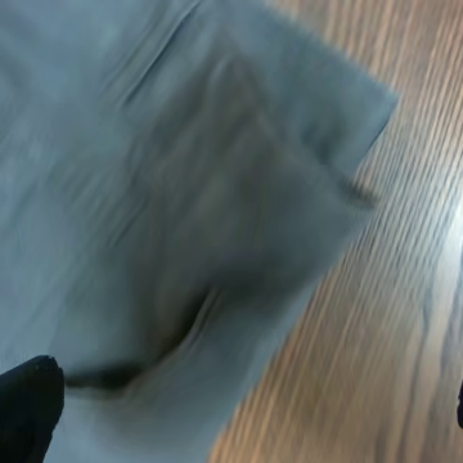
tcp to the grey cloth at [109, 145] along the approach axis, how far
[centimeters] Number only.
10.2

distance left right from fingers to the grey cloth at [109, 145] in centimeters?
left by 6.4

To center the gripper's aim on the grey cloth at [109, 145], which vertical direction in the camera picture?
up

